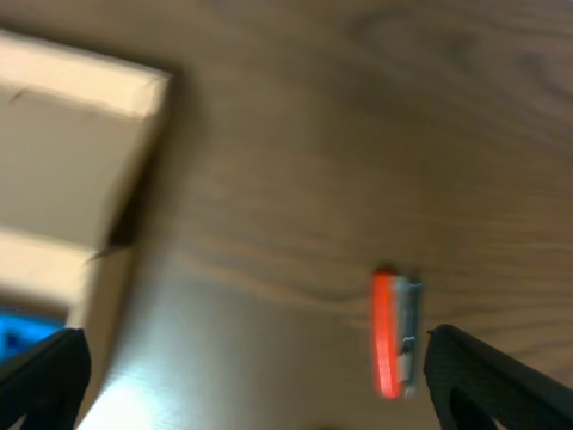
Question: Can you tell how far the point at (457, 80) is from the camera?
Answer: It's roughly 14.8 inches from the lens.

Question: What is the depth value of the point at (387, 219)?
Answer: 14.2 inches, roughly.

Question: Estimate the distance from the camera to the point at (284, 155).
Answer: Approximately 13.6 inches.

